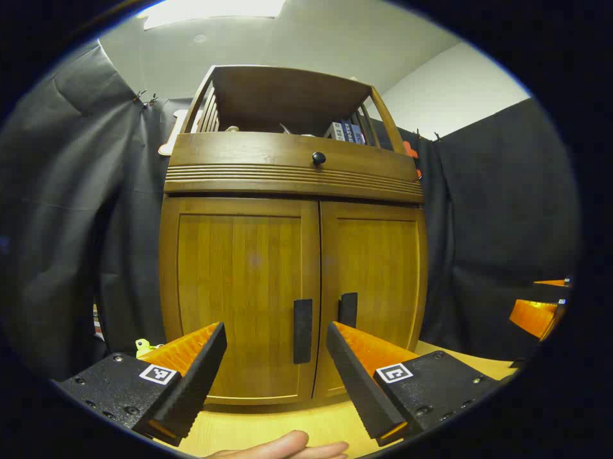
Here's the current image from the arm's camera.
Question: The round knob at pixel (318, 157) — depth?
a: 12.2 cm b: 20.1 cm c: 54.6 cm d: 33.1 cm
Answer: d

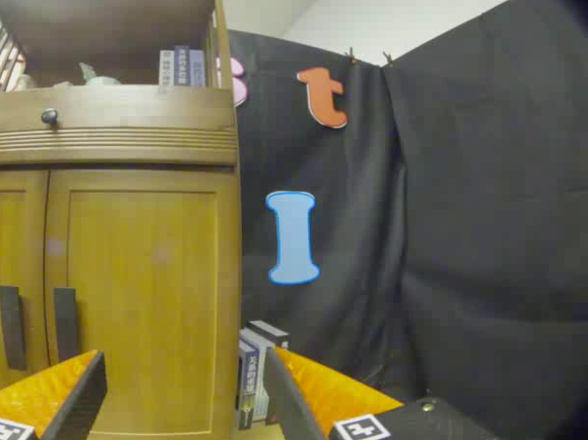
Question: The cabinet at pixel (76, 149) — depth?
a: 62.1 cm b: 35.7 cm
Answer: b

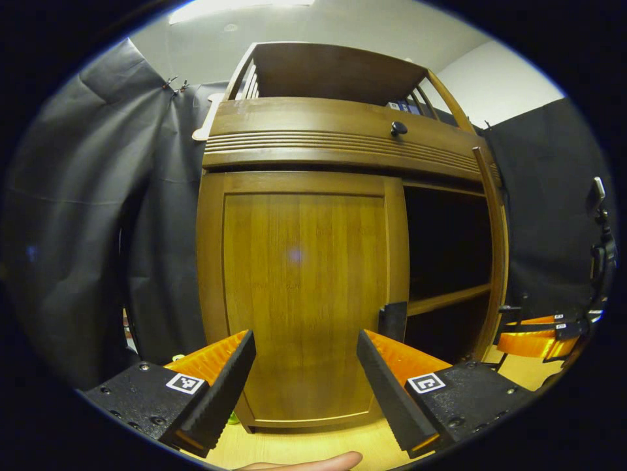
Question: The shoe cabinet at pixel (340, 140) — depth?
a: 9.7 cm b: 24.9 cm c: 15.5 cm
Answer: b

